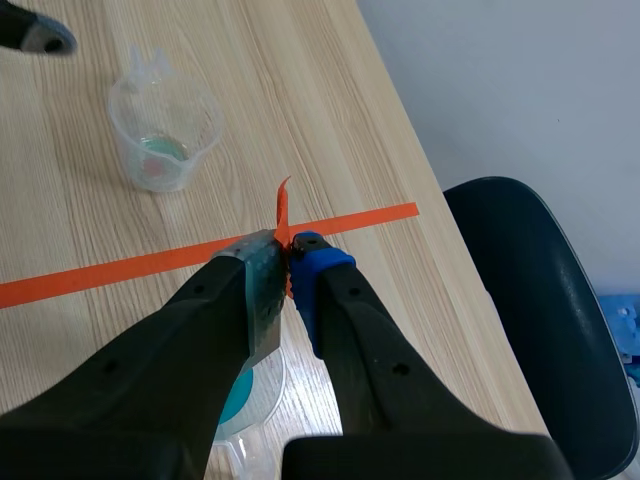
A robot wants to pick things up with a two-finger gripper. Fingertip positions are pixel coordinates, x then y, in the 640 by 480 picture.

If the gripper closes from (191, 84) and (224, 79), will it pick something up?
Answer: No

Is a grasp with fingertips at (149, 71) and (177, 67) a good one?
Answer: Yes

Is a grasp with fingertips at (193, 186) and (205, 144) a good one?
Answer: No

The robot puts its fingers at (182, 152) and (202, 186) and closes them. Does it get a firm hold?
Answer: Yes

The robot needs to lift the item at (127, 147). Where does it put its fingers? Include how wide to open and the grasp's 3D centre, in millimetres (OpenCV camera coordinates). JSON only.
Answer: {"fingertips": [[178, 148], [220, 180]], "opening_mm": 50, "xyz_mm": [-122, -71, 378]}

